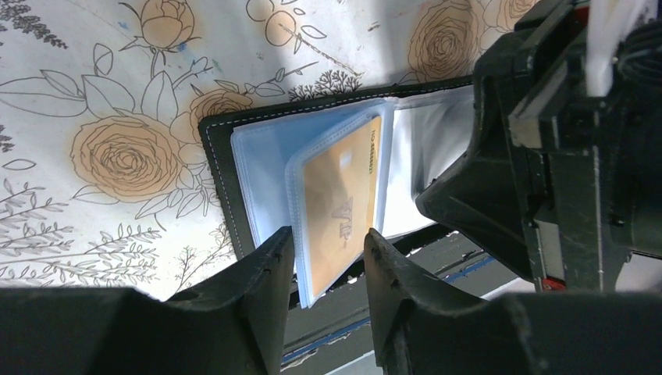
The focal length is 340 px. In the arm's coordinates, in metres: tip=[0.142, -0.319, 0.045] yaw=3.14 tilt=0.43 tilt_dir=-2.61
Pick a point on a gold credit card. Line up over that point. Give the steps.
Gold credit card: pixel (341, 171)
Spot straight below the gripper: (313, 206)
Error right in the picture ≈ 0.017 m
Error up in the picture ≈ 0.014 m
Picture right, in the arm's axes = (cos(yaw), sin(yaw)) = (cos(3.14), sin(3.14)) = (-1.000, 0.002)
Picture up, in the arm's axes = (-sin(yaw), cos(yaw)) = (-0.002, -1.000)
Move = error right × picture right + error up × picture up = 0.017 × (-1.000, 0.002) + 0.014 × (-0.002, -1.000) = (-0.017, -0.014) m
New position = tip + move = (0.142, -0.319) + (-0.017, -0.014) = (0.125, -0.333) m
Distance to move = √((-0.017)² + (-0.014)²) = 0.022 m
Lined up before the move (within 0.02 m)? 0.022 ≥ 0.02, so no
